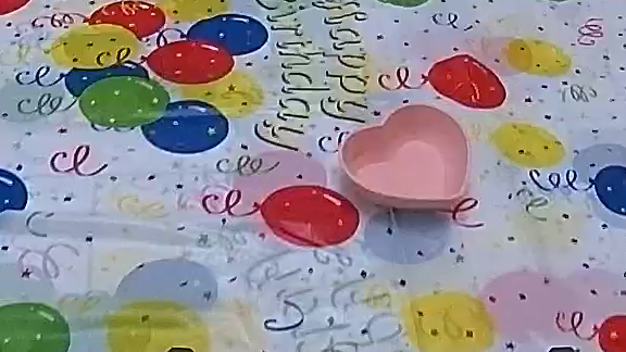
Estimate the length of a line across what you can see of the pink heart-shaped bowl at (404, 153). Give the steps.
Real size: about 7.1 cm
Opposite edges: (340, 152), (468, 160)
Size in pixels = sqrt((468 - 340)^2 + (160 - 152)^2) = 128 px
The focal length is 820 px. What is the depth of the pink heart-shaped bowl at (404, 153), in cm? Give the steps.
Depth = focal length * real size / size in pixels = 820 * 7.1 / 128 = 45.5 cm
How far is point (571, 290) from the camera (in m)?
0.411
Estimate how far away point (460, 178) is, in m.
0.437
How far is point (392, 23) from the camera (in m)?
0.530
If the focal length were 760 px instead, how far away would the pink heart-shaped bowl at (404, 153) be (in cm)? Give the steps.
Depth = focal length * real size / size in pixels = 760 * 7.1 / 128 = 42.2 cm
